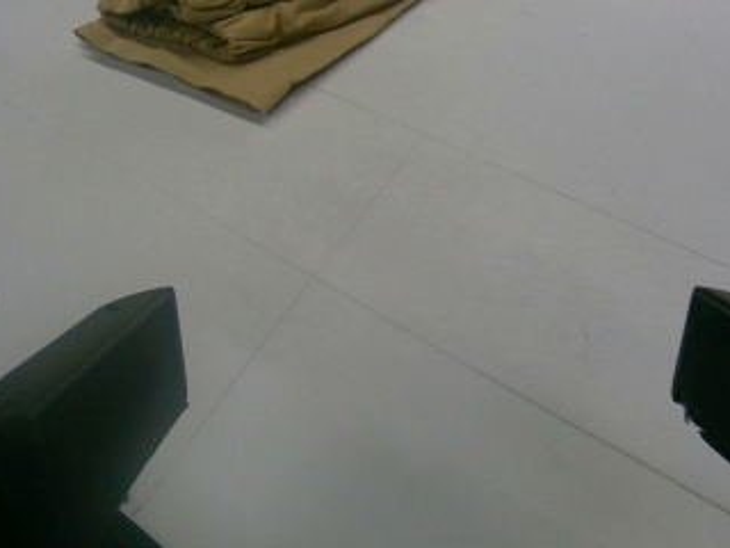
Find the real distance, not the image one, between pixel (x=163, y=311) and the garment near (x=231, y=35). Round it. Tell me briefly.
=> Just about 21cm.
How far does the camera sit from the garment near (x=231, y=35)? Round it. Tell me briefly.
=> About 25cm.
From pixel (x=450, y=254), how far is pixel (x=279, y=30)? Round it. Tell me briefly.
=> Around 15cm, point to point.
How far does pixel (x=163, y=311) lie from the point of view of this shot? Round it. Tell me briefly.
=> Around 9cm.
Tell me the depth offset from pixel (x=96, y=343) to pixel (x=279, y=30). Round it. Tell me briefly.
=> About 19cm.
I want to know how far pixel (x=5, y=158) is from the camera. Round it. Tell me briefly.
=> Looks like 26cm.
